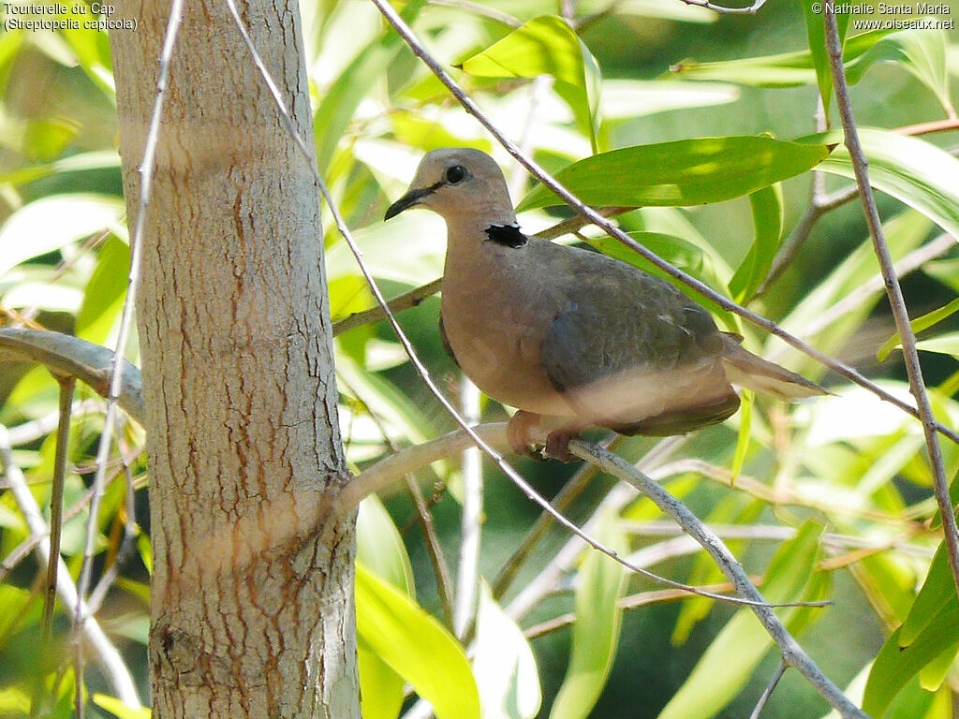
**Tell me the width of the green leaf at (x=682, y=172) in the real world.
A) 21 cm B) 6 cm C) 3 cm D) 11 cm**
C

**Give me the depth of the green leaf at (x=682, y=172).
A) 21 cm B) 66 cm C) 37 cm D) 119 cm**
B

**How long is the green leaf at (x=682, y=172) physically?
A) 14 cm B) 9 cm C) 21 cm D) 32 cm**
A

